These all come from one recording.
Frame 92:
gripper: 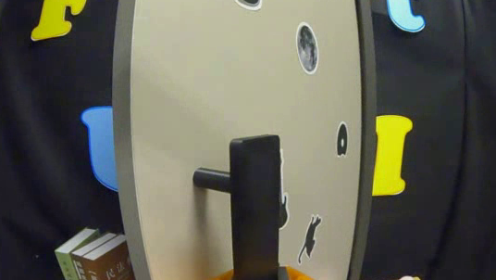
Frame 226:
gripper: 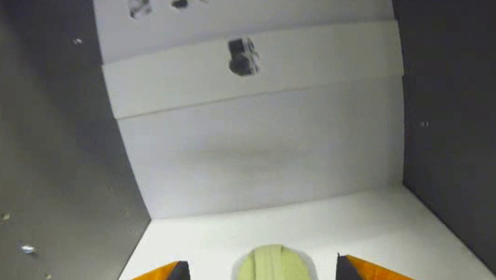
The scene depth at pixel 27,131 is 0.189m.
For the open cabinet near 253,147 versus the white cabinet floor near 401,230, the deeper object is the open cabinet.
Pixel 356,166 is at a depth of 0.358m.
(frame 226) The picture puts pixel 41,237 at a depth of 0.178m.
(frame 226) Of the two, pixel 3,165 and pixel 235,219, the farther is pixel 235,219.
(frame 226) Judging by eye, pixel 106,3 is 0.299m from the camera.
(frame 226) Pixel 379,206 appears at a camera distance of 0.324m.
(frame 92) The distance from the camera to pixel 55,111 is 0.869m.
